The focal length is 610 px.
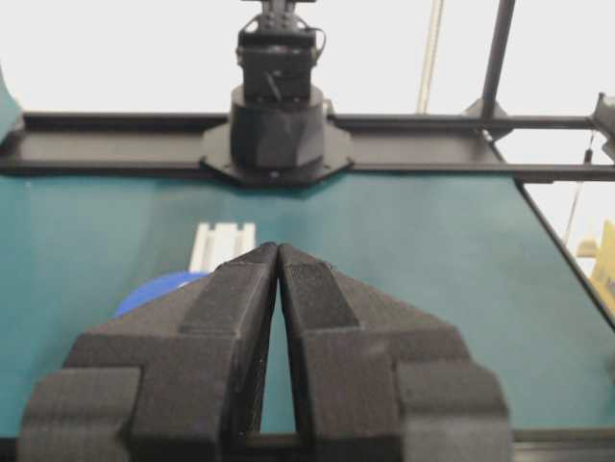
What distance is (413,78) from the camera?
144.7 centimetres

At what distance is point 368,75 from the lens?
1437 millimetres

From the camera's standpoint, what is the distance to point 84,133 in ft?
3.011

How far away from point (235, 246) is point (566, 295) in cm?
34.3

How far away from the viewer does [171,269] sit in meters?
0.637

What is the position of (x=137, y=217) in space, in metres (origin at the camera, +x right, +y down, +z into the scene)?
(-0.188, -0.012, 0.725)

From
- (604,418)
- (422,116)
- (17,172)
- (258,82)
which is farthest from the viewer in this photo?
(422,116)

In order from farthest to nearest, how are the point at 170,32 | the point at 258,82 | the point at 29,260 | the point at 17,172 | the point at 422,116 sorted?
the point at 170,32 → the point at 422,116 → the point at 17,172 → the point at 258,82 → the point at 29,260

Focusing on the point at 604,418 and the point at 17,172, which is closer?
the point at 604,418

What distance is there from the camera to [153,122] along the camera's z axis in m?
0.940

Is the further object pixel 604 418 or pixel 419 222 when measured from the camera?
pixel 419 222

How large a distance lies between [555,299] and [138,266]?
1.393 ft

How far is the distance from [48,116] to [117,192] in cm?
25.6

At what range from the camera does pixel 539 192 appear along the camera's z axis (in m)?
0.884

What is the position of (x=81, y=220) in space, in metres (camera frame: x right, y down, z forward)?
(-0.252, -0.007, 0.716)

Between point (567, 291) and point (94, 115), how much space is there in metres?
0.708

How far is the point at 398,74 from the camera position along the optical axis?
1440mm

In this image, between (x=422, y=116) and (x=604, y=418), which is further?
(x=422, y=116)

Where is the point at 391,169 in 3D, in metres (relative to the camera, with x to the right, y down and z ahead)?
(0.131, -0.078, 0.838)

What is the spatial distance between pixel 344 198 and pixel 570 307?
29.6 cm

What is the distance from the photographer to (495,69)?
0.922 m

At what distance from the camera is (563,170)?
823mm

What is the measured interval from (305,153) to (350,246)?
0.547 ft
